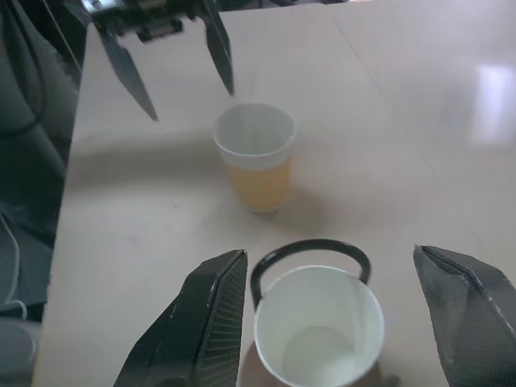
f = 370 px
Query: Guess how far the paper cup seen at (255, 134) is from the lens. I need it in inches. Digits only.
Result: 13.7
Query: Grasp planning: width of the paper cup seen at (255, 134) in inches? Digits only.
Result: 2.4
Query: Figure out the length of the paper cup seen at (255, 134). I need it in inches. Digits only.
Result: 3.7
